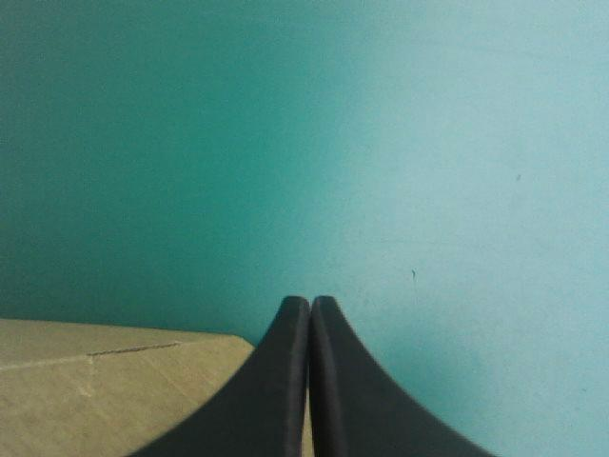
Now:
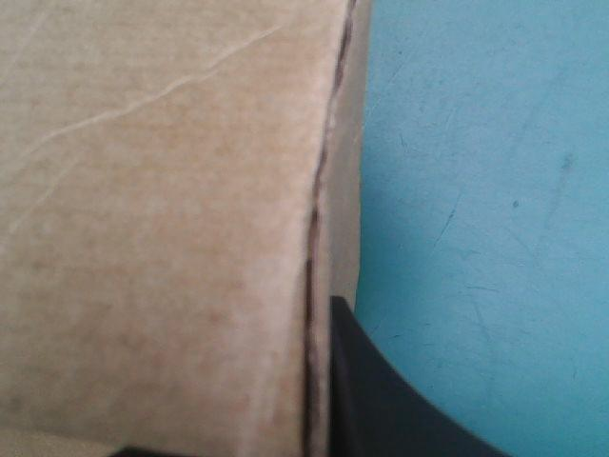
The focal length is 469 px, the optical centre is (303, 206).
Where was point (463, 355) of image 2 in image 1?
out of view
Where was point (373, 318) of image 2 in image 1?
out of view
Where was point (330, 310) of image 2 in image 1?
on the gripper
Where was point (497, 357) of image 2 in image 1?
out of view
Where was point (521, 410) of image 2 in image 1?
out of view
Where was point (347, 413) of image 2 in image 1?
on the gripper
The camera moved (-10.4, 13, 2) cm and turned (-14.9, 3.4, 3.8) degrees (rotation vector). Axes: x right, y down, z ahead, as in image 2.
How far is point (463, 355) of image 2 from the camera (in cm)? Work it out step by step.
Same point in image 1: out of view, so can't triangulate
Depth ≈ 28.6 cm
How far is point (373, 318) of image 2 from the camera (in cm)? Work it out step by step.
Same point in image 1: out of view, so can't triangulate
Depth ≈ 29.4 cm
